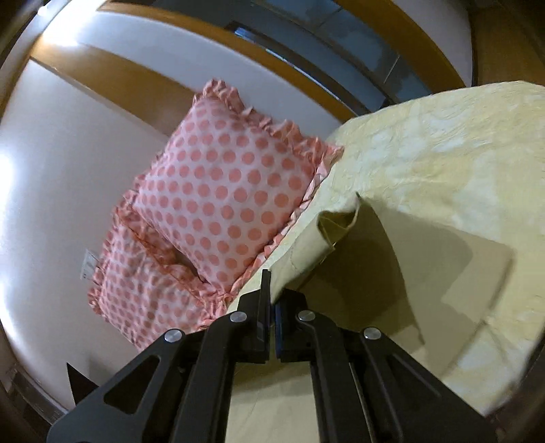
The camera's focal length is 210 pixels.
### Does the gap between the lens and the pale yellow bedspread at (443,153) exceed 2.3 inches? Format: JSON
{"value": true}

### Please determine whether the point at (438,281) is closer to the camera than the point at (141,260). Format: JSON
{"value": true}

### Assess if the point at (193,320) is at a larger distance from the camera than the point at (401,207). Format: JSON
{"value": true}

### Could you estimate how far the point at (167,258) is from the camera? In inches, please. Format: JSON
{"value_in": 22.3}

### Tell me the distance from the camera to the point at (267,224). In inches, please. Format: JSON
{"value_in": 16.5}

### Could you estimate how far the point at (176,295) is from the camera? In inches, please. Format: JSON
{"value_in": 20.4}

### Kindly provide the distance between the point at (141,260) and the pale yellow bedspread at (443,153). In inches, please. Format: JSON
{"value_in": 27.1}

